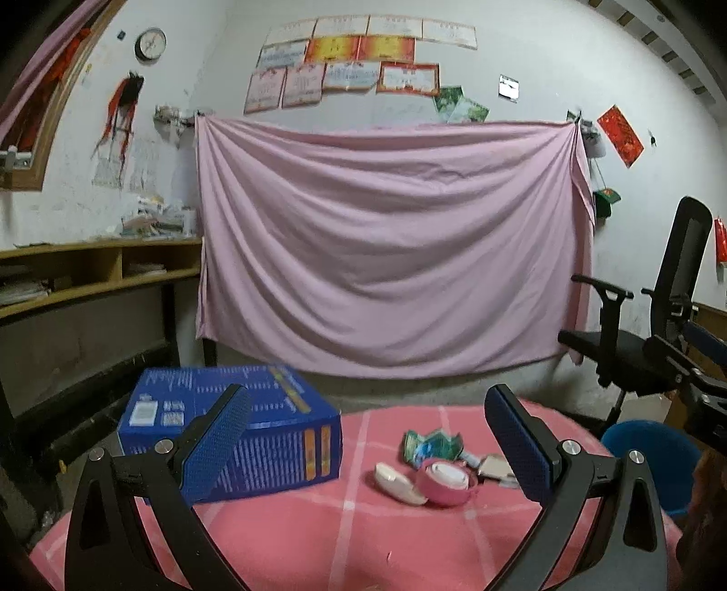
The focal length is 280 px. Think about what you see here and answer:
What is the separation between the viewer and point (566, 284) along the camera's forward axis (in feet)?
3.33

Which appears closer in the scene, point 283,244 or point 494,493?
point 494,493

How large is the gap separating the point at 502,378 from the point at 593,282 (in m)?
0.67

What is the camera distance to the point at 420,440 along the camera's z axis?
11.49 inches

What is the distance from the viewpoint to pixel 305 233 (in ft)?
3.36

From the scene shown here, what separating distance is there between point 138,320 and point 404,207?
4.311ft

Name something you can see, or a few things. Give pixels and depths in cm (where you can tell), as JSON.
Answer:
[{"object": "blue carton", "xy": [236, 437]}, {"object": "pink sheet", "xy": [386, 246], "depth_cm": 101.4}, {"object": "crumpled green wrapper", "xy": [430, 446], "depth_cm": 28.0}, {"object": "pink checked tablecloth", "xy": [346, 537], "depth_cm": 15.2}, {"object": "pink tape roll", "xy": [448, 481], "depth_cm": 19.4}]

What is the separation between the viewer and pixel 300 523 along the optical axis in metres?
0.16

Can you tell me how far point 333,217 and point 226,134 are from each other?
2.211 feet

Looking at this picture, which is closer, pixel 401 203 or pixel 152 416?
pixel 152 416

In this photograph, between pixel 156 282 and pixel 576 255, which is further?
pixel 576 255

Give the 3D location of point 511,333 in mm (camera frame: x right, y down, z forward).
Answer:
(618, 113, 1059)

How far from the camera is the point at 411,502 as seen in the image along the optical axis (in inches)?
7.42

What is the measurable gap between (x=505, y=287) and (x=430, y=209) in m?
0.43

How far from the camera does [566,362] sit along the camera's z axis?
108.1 centimetres

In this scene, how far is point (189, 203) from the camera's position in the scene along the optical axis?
3.563ft

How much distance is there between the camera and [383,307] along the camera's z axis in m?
1.07

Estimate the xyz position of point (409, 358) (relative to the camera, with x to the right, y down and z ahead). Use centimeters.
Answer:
(17.7, 20.4, 108.9)
